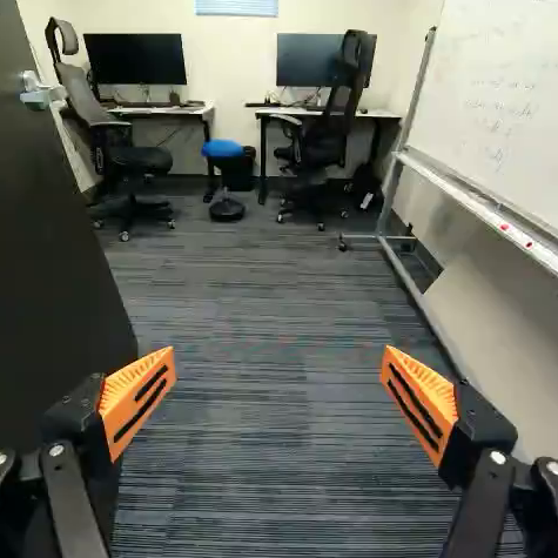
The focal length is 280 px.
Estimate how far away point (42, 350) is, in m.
0.57
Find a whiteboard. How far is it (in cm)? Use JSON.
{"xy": [526, 107], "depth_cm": 84.5}
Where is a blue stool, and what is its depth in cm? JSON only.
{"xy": [227, 154], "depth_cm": 209.4}
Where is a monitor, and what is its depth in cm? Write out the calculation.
Pixel: (122, 58)
Endpoints: (89, 59), (183, 59)
Apparent size = 183 - 89 = 94 px
Actual size ≈ 81.0 cm
Depth = focal length × actual size / apparent size = 280 × 81.0 / 94 = 241.3 cm
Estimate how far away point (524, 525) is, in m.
0.10
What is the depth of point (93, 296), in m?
0.86
